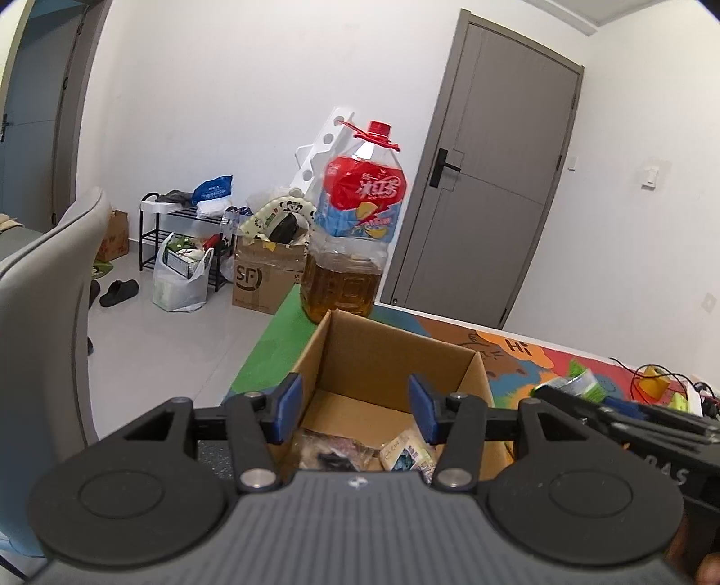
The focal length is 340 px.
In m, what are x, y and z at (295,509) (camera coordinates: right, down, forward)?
(-0.011, 0.037, 0.050)

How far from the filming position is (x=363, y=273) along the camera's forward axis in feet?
1.526

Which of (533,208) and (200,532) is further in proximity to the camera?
(533,208)

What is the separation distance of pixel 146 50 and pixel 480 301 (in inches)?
113.57

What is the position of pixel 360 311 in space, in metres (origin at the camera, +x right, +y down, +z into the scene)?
(0.005, 0.015, 0.497)

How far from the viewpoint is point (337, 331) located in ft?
1.066

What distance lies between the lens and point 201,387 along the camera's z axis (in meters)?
1.223

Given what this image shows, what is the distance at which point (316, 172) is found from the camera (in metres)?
1.700

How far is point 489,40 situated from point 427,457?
6.984 feet

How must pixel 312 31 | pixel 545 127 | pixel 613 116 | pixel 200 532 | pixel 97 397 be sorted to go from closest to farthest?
1. pixel 200 532
2. pixel 97 397
3. pixel 613 116
4. pixel 312 31
5. pixel 545 127

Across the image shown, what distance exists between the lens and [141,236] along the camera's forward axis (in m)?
1.787

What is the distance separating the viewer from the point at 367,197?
414mm

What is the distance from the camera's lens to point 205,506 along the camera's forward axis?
48 mm

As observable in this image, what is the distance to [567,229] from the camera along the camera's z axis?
61.84 inches

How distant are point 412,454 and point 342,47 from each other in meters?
1.985

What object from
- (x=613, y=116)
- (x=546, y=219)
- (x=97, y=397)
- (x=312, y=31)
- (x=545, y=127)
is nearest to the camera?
(x=97, y=397)

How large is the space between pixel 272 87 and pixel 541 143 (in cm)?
162.5

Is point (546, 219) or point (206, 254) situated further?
point (546, 219)

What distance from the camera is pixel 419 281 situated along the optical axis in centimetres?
205.2

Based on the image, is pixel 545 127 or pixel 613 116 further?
pixel 545 127

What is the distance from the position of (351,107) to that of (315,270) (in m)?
1.568

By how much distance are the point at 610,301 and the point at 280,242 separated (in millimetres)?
1604

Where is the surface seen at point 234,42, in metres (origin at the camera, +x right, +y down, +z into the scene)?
(-0.733, -1.548, 1.466)
